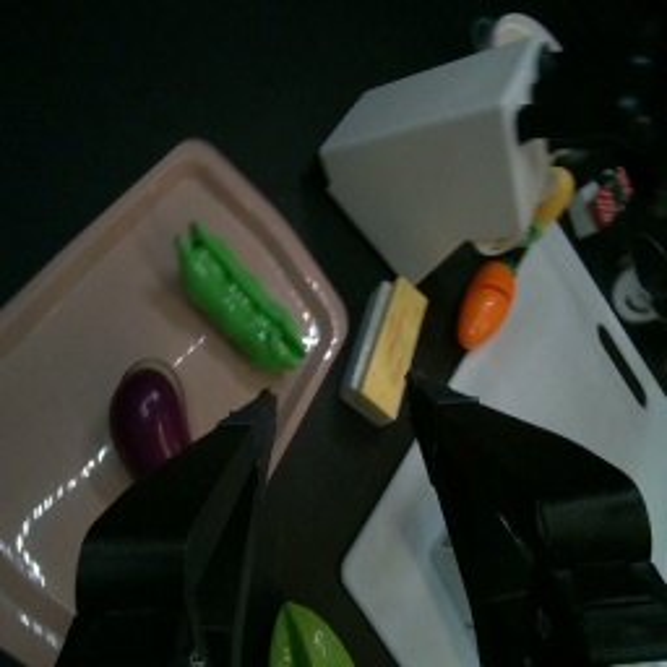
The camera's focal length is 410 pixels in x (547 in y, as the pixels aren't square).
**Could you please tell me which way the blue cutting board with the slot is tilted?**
The board with the slot is white, not blue; it lies diagonally

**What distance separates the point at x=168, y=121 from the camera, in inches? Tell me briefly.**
About 10.6 inches from the camera.

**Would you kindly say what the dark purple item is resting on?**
The pinkish tray

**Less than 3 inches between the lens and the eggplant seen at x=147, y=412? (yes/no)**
No.

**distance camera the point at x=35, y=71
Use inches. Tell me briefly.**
Close to 9.6 inches.

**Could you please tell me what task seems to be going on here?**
Sorting or picking up toy vegetables

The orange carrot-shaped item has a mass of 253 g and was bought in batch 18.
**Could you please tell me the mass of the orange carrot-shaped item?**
253 g

